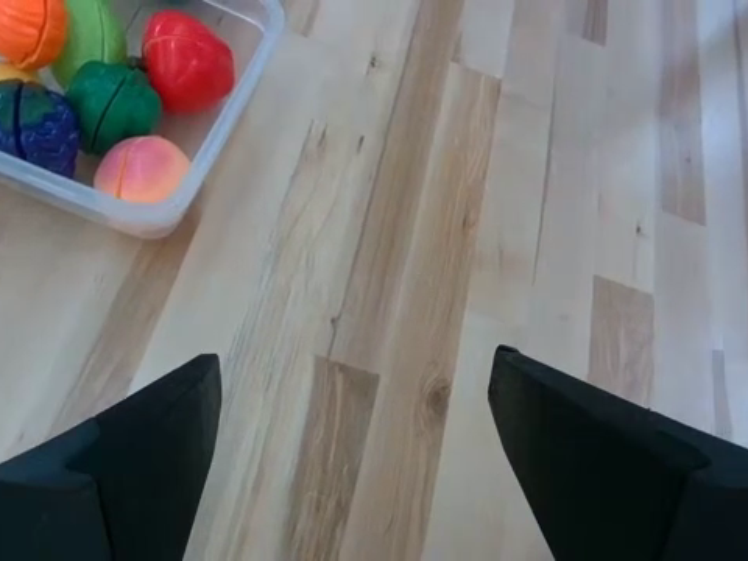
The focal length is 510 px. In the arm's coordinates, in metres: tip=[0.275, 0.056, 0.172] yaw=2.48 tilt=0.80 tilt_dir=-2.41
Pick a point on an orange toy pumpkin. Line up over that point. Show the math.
Orange toy pumpkin: at (17, 24)
Spot straight below the gripper: (266, 461)
Error right in the image ≈ -0.144 m
Error up in the image ≈ 0.203 m
Image right, in the arm's axes = (cos(yaw), sin(yaw)) = (cos(2.48), sin(2.48)) = (-0.789, 0.614)
Image up, in the arm's axes = (-sin(yaw), cos(yaw)) = (-0.614, -0.789)
Move = error right × image right + error up × image up = -0.144 × (-0.789, 0.614) + 0.203 × (-0.614, -0.789) = (-0.011, -0.249) m
Target = tip + move = (0.275, 0.056) + (-0.011, -0.249) = (0.264, -0.193) m
Distance to move = √((-0.011)² + (-0.249)²) = 0.249 m
Lined up already (within 0.02 m)? 0.249 ≥ 0.02, so no
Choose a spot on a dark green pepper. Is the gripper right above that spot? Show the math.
Dark green pepper: at (116, 102)
Spot straight below the gripper: (266, 461)
Error right in the image ≈ -0.093 m
Error up in the image ≈ 0.173 m
Image right, in the arm's axes = (cos(yaw), sin(yaw)) = (cos(2.48), sin(2.48)) = (-0.789, 0.614)
Image up, in the arm's axes = (-sin(yaw), cos(yaw)) = (-0.614, -0.789)
Move = error right × image right + error up × image up = -0.093 × (-0.789, 0.614) + 0.173 × (-0.614, -0.789) = (-0.033, -0.194) m
Target = tip + move = (0.275, 0.056) + (-0.033, -0.194) = (0.242, -0.138) m
Distance to move = √((-0.033)² + (-0.194)²) = 0.197 m
Lined up (within 0.02 m)? 0.197 ≥ 0.02, so no
